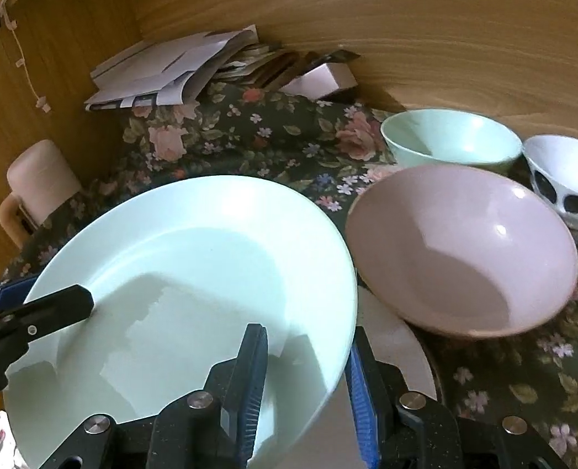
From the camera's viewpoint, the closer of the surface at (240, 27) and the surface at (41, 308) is the surface at (41, 308).
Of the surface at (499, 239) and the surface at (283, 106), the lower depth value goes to the surface at (499, 239).
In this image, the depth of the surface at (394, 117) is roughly 347 millimetres.
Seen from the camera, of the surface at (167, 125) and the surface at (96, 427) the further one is the surface at (167, 125).
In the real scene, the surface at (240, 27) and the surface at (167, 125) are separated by 178 millimetres, point to point.
